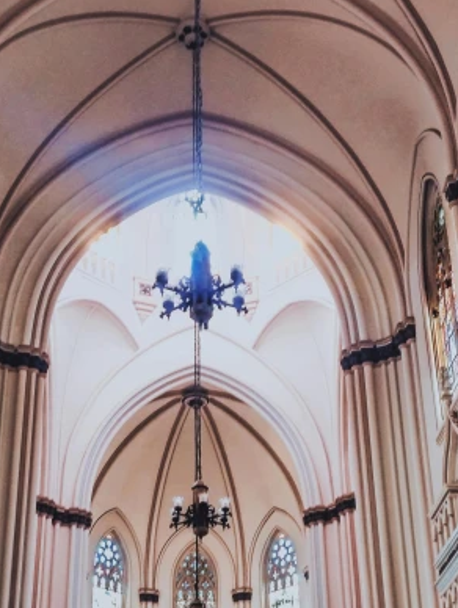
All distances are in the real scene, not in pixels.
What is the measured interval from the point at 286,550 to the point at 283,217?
540 inches

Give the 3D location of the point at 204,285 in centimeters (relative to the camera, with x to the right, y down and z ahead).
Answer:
(-27, -19, 1106)

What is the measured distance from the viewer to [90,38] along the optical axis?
1403 cm

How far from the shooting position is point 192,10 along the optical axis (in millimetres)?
14154

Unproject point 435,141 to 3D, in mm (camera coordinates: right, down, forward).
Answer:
(2701, -2107, 13512)

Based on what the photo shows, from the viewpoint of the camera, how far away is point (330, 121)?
14930mm

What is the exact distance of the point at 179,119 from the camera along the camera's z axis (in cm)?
1578

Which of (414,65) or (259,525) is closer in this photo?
(414,65)

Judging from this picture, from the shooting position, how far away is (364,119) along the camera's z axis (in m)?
14.6

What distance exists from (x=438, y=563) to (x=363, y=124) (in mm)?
6248

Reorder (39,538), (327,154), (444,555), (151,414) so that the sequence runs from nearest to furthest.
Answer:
1. (444,555)
2. (327,154)
3. (39,538)
4. (151,414)

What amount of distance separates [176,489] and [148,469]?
1010 millimetres

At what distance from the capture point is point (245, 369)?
22732 mm

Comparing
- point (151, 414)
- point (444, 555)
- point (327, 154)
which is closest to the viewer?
point (444, 555)

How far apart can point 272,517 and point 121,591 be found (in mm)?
4658

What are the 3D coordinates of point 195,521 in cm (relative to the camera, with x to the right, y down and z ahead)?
(-52, 337, 1525)

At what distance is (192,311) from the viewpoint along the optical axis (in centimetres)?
1158

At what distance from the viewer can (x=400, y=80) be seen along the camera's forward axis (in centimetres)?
1362

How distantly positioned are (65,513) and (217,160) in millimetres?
8501

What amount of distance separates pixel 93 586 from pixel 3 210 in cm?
1452

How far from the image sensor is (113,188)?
15.9 m

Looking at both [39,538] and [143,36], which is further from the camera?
[39,538]

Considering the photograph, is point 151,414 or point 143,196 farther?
point 151,414
